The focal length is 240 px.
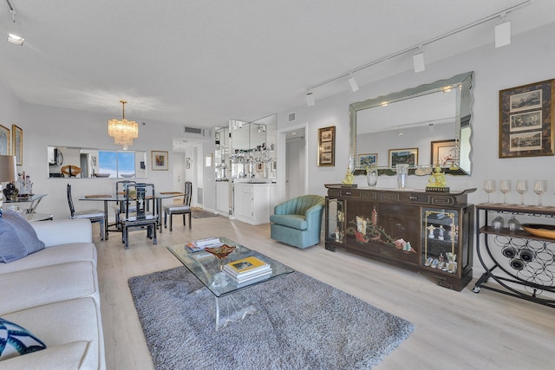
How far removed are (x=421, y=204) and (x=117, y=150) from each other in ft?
21.2

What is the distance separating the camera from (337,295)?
2.34m

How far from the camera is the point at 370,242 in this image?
10.7 ft

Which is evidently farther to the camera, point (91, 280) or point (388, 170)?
point (388, 170)

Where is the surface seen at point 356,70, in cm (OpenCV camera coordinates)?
(109, -157, 332)

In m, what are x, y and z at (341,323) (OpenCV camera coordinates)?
(0.50, 1.09, 1.91)

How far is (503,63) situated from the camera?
2584 mm

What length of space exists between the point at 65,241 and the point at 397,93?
4.38m

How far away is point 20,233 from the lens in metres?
2.01

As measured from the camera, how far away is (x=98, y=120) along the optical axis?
5637 mm

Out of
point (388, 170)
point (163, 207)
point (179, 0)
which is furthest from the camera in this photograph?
point (163, 207)

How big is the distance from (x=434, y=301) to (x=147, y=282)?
289 centimetres

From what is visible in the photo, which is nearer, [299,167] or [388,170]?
[388,170]

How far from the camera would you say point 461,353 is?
1626mm

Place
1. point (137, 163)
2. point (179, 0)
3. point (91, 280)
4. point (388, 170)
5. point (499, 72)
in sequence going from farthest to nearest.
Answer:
point (137, 163) → point (388, 170) → point (499, 72) → point (179, 0) → point (91, 280)

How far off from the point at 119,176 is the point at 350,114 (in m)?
5.58

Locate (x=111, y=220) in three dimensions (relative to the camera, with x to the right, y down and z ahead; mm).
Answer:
(-3986, 853, 5824)

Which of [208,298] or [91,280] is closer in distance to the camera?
[91,280]

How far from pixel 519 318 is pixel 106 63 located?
16.7ft

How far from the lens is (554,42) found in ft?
7.57

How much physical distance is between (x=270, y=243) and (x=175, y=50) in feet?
10.0

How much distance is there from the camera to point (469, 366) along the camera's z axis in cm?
152

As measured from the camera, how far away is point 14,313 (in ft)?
3.91
